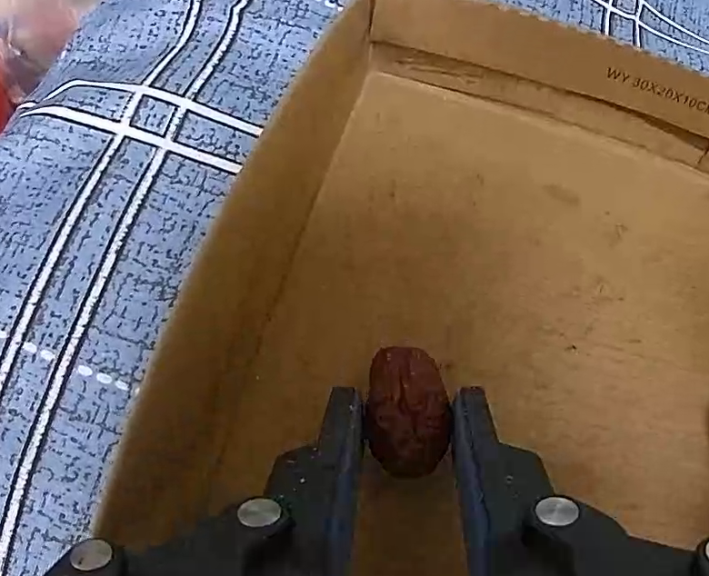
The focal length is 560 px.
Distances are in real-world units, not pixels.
- Compute the norm of the vector from point (x=687, y=234) to point (x=261, y=350).
- About 14.0 cm.
- Compute the depth of point (x=552, y=261) in camera coordinates.
- That's 15.4 cm.
- If I'm looking through this camera, how far away is point (x=687, y=234)?
- Somewhere near 16.2 cm.
